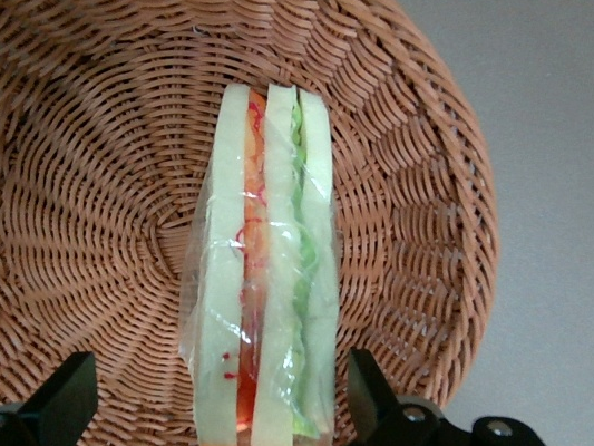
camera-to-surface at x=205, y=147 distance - 22.1cm.
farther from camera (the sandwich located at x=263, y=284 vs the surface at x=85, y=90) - The surface at x=85, y=90.
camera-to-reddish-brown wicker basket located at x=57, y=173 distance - 22.4cm.
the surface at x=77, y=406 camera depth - 12.8cm.
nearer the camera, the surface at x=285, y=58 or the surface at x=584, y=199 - The surface at x=285, y=58.
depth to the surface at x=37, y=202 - 23.1cm.
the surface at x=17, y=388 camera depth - 23.5cm.
